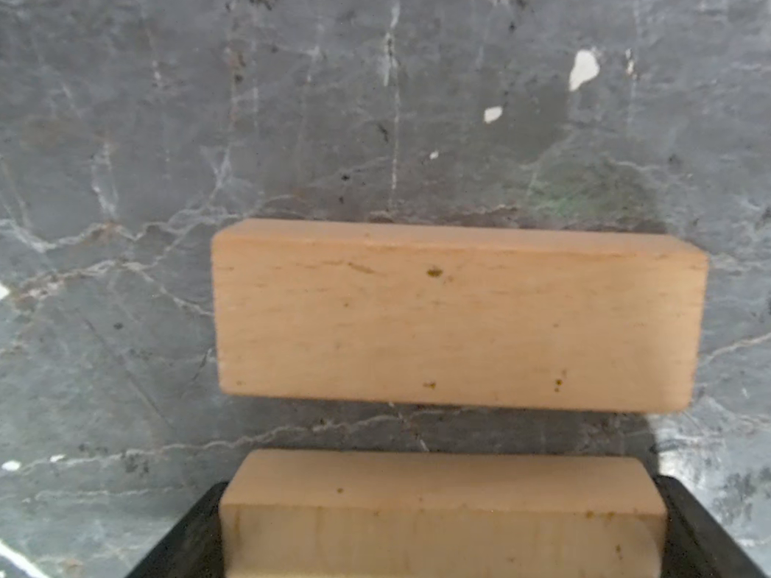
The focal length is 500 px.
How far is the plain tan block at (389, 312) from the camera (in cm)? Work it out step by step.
Real size ~ 7.4 cm
Endpoints: (214, 305), (700, 325)
Size in pixels = sqrt((700 - 214)**2 + (325 - 305)**2) = 486 px
Depth = focal length * real size / size in pixels = 500 * 7.4 / 486 = 7.6 cm
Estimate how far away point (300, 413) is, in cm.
9.5
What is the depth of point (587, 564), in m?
0.083
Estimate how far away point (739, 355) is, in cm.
9.2
